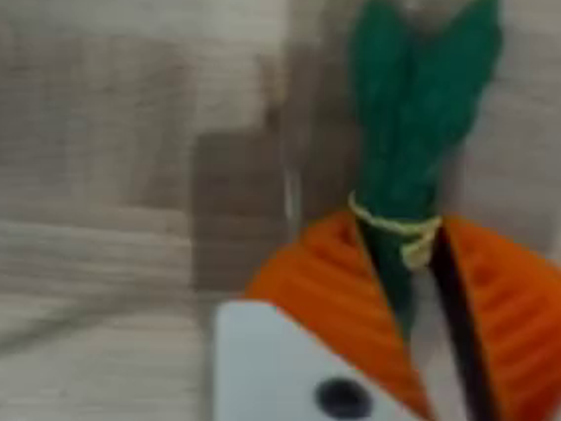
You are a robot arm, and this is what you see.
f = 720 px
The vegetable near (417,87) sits 18.6 cm from the camera.
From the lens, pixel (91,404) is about 22.3 cm away.
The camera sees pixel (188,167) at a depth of 19.4 cm.
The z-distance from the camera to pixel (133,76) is 18.1 cm.
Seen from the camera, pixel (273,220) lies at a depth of 20.4 cm.
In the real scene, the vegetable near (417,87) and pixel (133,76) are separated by 7.2 cm, point to point.
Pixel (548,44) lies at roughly 19.3 cm from the camera.
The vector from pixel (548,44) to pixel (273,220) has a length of 8.4 cm.
